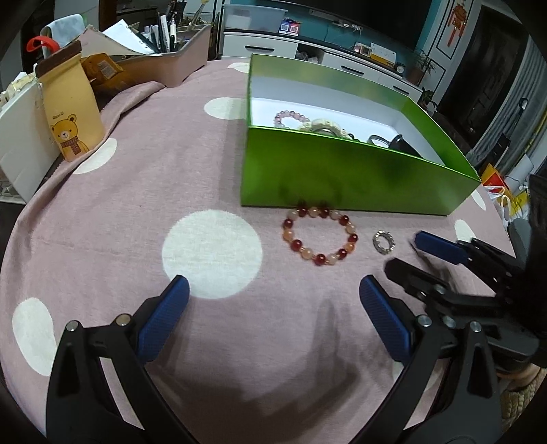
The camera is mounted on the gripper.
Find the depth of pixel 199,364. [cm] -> approximately 9.6 centimetres
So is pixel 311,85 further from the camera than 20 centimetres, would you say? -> yes
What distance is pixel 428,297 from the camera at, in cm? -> approximately 9.7 centimetres
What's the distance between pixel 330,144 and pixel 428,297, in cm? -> approximately 11.5 centimetres
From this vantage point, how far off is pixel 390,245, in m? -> approximately 0.168 metres
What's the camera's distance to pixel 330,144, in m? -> approximately 0.119 metres
